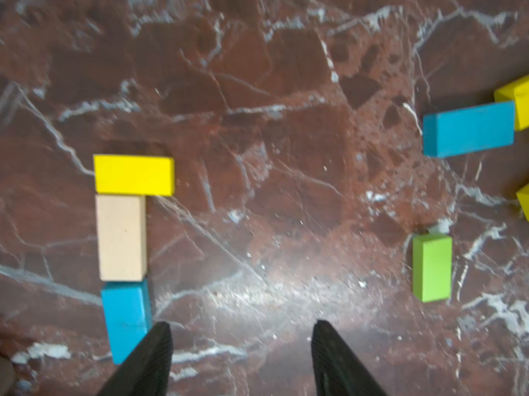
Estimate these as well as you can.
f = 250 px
forward gripper travel left to the blue block at (468, 130) (millimetres): 120
forward gripper travel left to the lime green block at (433, 245) (millimetres): 98
left/right shift for the blue block at (468, 130) (millimetres; use signs: + is right): 165
left or right from the fingertips to the lime green block at (433, 245): right
